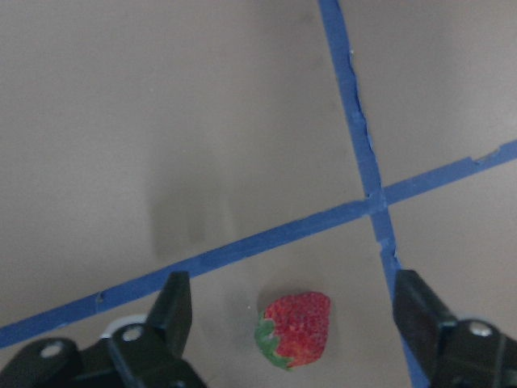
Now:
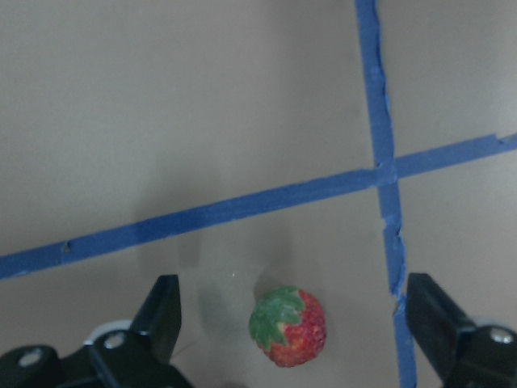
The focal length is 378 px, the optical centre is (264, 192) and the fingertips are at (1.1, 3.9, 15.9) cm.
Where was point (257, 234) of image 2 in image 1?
[267, 268]
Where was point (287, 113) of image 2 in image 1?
[282, 160]
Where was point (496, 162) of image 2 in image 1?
[475, 181]
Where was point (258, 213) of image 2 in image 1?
[266, 249]
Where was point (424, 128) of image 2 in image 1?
[405, 159]
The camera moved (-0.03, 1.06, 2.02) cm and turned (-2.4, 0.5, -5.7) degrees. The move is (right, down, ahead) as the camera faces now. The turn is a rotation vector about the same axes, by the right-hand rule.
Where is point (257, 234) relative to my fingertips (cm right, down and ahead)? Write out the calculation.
In image 1: (267, 268)
Lens distortion: small
Corrected for the turn = (267, 268) rotated by (2.4, -0.5, 5.7) degrees = (257, 251)
Shift in y = 251 - 234 = 17 px
Pixels from centre = 251 - 192 = 59 px
Depth = (focal length * move down - pixels from centre * move ahead) / shift = (378 * 1.06 - 59 * 2.02) / 17 = (400.68 - 119.18) / 17 = 281.5 / 17 = 16.6 cm
Right of the camera = (x - centre x) * depth / focal length = (257 - 264) * 16.6 / 378 = -0.3 cm
Down from the camera = (y - centre y) * depth / focal length = (234 - 192) * 16.6 / 378 = 1.8 cm
Offset = (right, down, depth) - fingertips = (-0.3, 1.8, 16.6) - (1.1, 3.9, 15.9) = (-1.4, -2.1, 0.7) cm
Is that point where the fingertips would close? no
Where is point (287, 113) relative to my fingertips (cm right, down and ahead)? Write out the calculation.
In image 1: (282, 160)
Lens distortion: small
Corrected for the turn = (282, 160) rotated by (2.4, -0.5, 5.7) degrees = (283, 146)
Shift in y = 146 - 113 = 33 px
Pixels from centre = 146 - 192 = -46 px
Depth = (focal length * move down - pixels from centre * move ahead) / shift = (378 * 1.06 - (-46) * 2.02) / 33 = (400.68 - (-92.92)) / 33 = 493.6 / 33 = 15.0 cm
Right of the camera = (x - centre x) * depth / focal length = (287 - 264) * 15.0 / 378 = 0.9 cm
Down from the camera = (y - centre y) * depth / focal length = (113 - 192) * 15.0 / 378 = -3.1 cm
Offset = (right, down, depth) - fingertips = (0.9, -3.1, 15.0) - (1.1, 3.9, 15.9) = (-0.2, -7.0, -0.9) cm
Is that point where the fingertips would close? no
